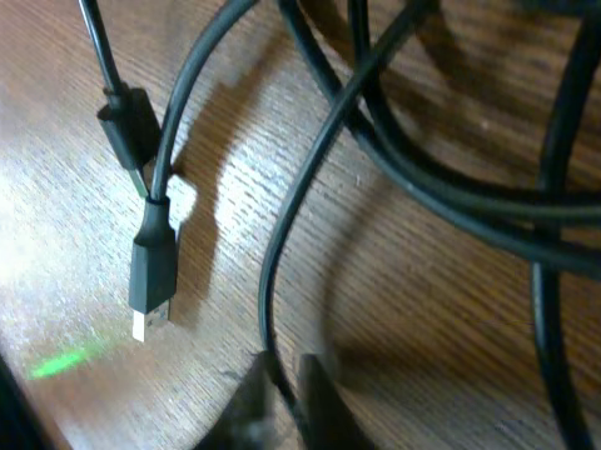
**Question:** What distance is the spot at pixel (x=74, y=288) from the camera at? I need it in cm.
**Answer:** 18.5 cm

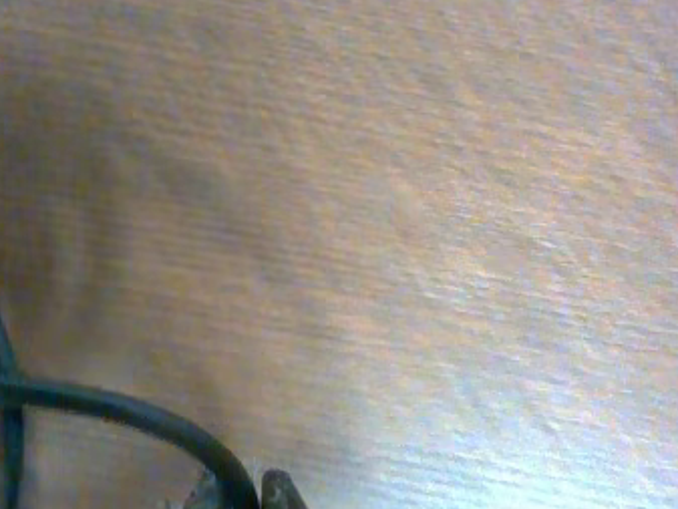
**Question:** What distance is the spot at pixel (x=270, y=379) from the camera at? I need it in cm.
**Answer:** 11.1 cm

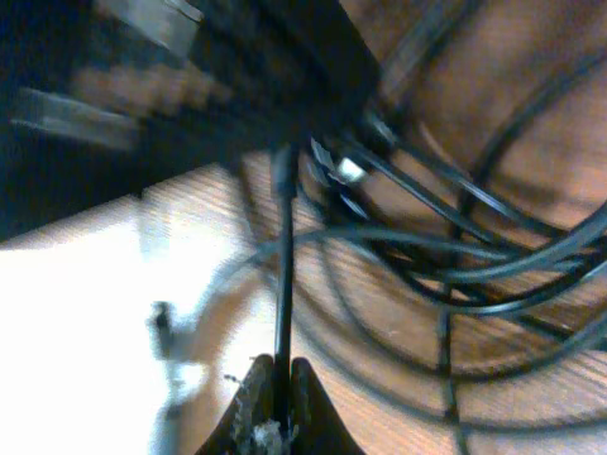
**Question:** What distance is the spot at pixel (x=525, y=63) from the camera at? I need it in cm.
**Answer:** 10.4 cm

